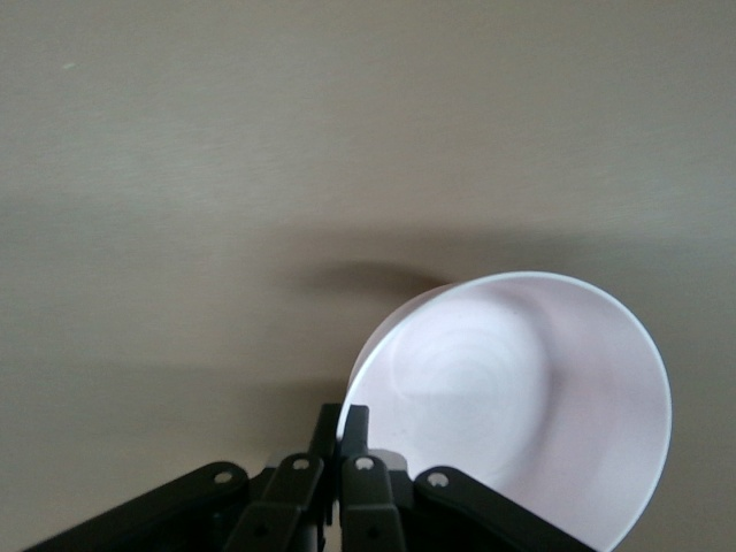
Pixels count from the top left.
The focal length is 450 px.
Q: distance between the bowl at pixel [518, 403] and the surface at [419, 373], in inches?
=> 1.7 in
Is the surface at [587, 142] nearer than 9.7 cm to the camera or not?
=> no
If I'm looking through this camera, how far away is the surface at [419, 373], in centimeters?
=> 17.8 cm
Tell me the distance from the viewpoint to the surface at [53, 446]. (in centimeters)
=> 19.8 cm
